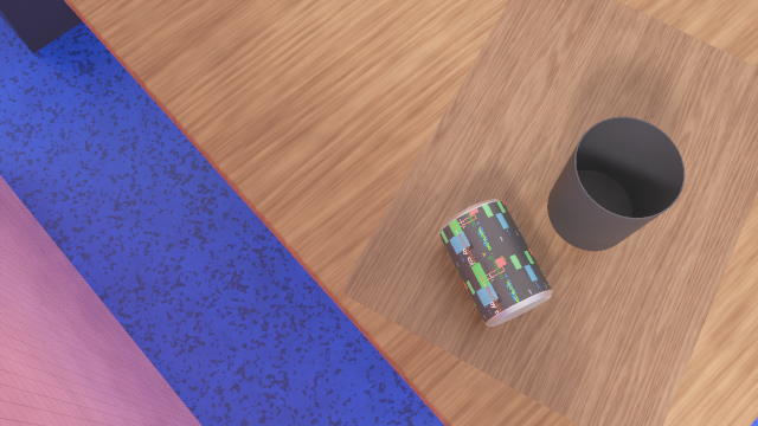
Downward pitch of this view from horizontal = 70°
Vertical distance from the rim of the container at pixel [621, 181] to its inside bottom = 4.6 in
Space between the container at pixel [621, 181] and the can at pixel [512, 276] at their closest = 1.9 in
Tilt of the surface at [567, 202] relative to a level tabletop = 87°
